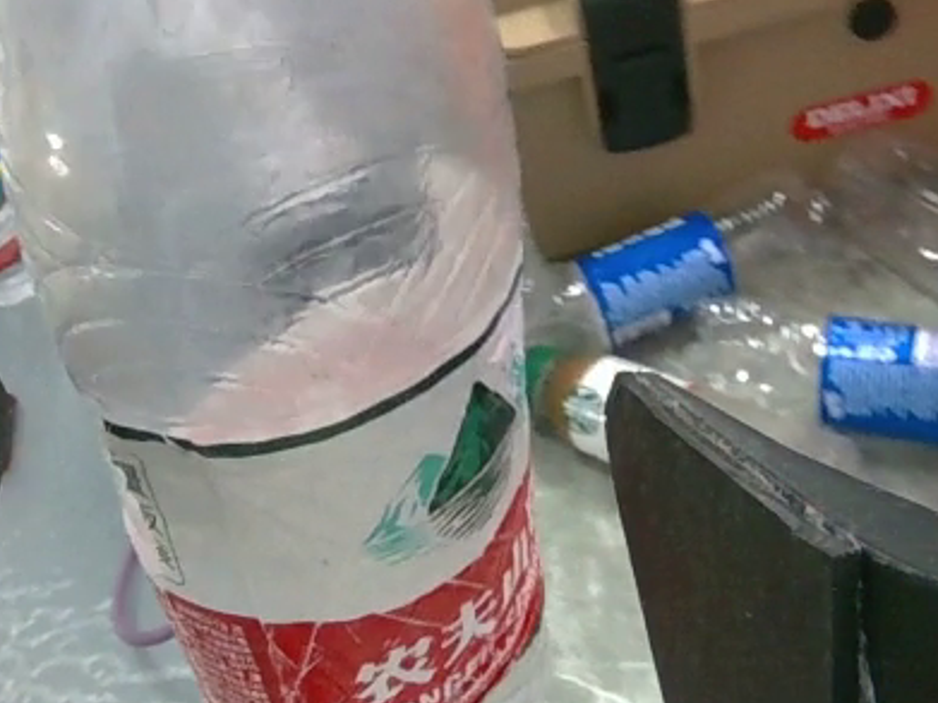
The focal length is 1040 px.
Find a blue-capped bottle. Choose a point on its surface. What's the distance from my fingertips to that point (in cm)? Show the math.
Where the fingertips would meet: at (307, 395), depth ≈ 14.9 cm
Blue-capped bottle: at (629, 286), depth ≈ 57.6 cm
Forward = object depth - fingertip depth = 57.6 - 14.9 = 42.7 cm
Right of the fingertips ≈ 16.2 cm
Down from the fingertips ≈ -0.6 cm
Total distance = √(forward² + right² + down²) = √(42.7² + 16.2² + (-0.6)²) = 45.7 cm
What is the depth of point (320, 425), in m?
0.124
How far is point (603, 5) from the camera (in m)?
0.530
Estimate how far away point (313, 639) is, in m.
0.147
